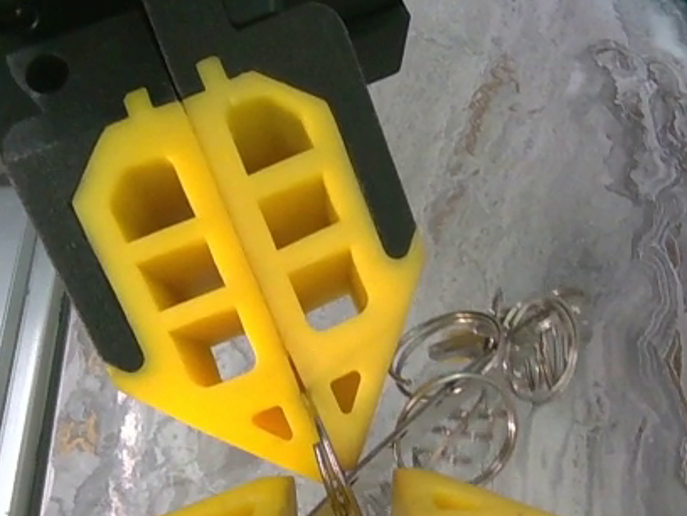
The surface at x=436, y=172 appears at a camera distance of 32.3 centimeters.
The vector from the surface at x=204, y=505 to the surface at x=630, y=324 has a length of 24.6 centimeters.
The surface at x=479, y=44 sits 36.3 centimeters from the camera.
The surface at x=204, y=505 appears at a camera distance of 8.1 centimeters.
The segment joining the surface at x=56, y=459 and the surface at x=479, y=44 has a length of 29.3 centimeters.
Between the surface at x=56, y=459 and the surface at x=539, y=86, the one that lies farther from the camera is the surface at x=539, y=86.
